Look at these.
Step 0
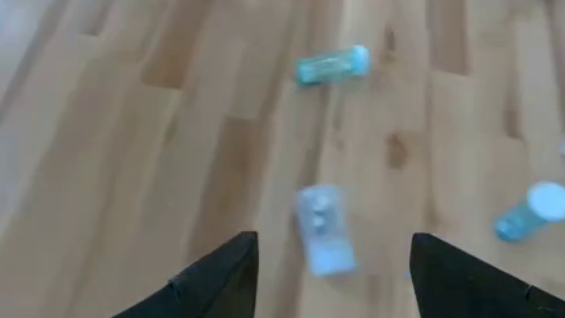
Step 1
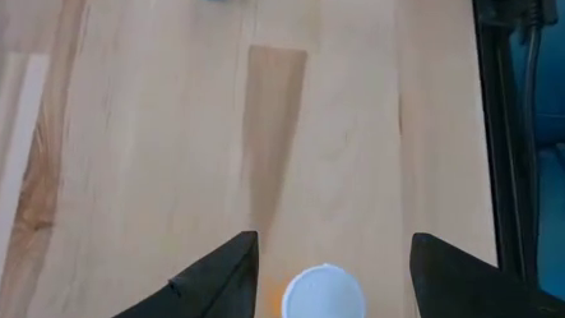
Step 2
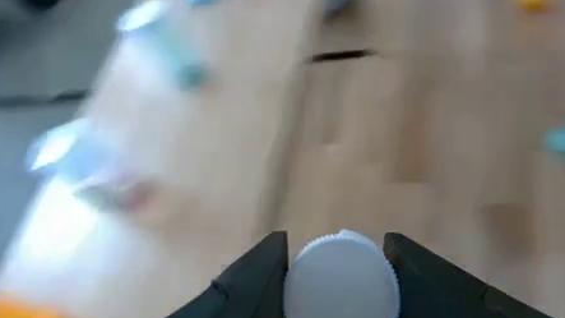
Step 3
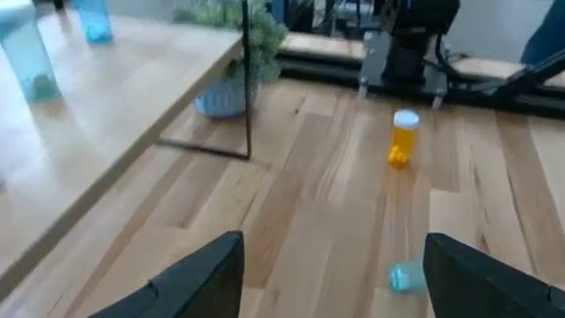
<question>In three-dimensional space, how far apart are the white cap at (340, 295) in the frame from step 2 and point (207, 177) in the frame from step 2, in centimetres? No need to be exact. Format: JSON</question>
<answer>{"answer_cm": 19}</answer>
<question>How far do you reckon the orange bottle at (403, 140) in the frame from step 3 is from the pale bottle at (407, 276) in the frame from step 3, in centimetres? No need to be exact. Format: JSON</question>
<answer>{"answer_cm": 17}</answer>
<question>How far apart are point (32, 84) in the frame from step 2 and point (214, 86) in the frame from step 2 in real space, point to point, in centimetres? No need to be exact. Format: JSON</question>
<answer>{"answer_cm": 265}</answer>
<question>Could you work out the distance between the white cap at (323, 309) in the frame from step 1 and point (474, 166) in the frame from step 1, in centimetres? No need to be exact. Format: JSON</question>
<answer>{"answer_cm": 15}</answer>
